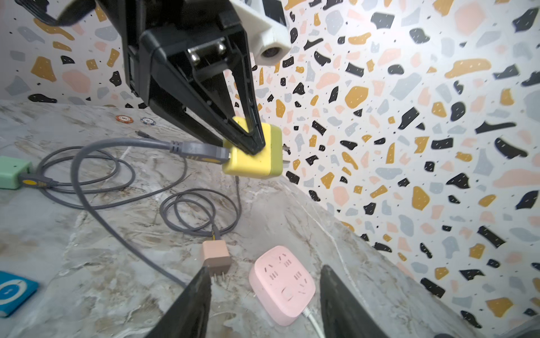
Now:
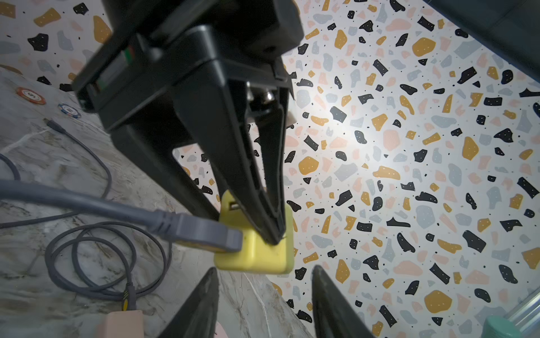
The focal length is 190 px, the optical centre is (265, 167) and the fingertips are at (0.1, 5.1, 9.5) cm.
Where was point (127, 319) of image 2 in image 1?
[215, 245]
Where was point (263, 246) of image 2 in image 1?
[244, 156]
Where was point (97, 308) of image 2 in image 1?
[197, 241]
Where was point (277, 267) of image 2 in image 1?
[261, 170]
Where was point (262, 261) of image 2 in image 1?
[244, 165]
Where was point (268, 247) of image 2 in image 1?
[250, 156]
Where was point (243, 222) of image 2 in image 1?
[228, 143]
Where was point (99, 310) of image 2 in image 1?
[199, 242]
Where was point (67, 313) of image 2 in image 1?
[181, 243]
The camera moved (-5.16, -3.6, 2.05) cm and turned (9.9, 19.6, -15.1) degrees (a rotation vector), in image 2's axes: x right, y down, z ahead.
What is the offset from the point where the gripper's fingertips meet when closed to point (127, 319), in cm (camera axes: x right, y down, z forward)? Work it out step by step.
Match in image 1: (215, 245)
Lens distortion: small
With the camera's turn undone = (215, 245) rotated by (-9.9, -19.6, 15.1) degrees = (94, 277)
Disparity in y = 277 - 319 = -42 px
Pixels from centre = 277 - 167 = 110 px
Depth = (focal length × move down - pixels from centre × move ahead) / disparity = (190 × (-3.6) - 110 × 2.05) / (-42) = (-684 - 225.5) / (-42) = -909.5 / (-42) = 21.7 cm
Right of the camera ≈ -15.9 cm
Down from the camera ≈ 16.3 cm
From the fingertips = (right, down, depth) - fingertips = (-15.9, 16.3, 21.7) - (0.1, 5.1, 9.5) = (-16.0, 11.2, 12.2) cm
If I closed now, would that point be between the fingertips? no
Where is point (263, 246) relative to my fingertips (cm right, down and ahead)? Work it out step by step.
Match in image 1: (244, 156)
Lens distortion: small
With the camera's turn undone = (244, 156) rotated by (-9.9, -19.6, 15.1) degrees = (173, 175)
Disparity in x = 173 - 263 = -90 px
Pixels from centre = 173 - 265 = -92 px
Depth = (focal length × move right - pixels from centre × move ahead) / disparity = (190 × (-5.16) - (-92) × 2.05) / (-90) = (-980.4 - (-188.6)) / (-90) = -791.8 / (-90) = 8.8 cm
Right of the camera ≈ -0.1 cm
Down from the camera ≈ 3.4 cm
From the fingertips = (right, down, depth) - fingertips = (-0.1, 3.4, 8.8) - (0.1, 5.1, 9.5) = (-0.2, -1.7, -0.7) cm
If I closed now, would that point be between the fingertips? no
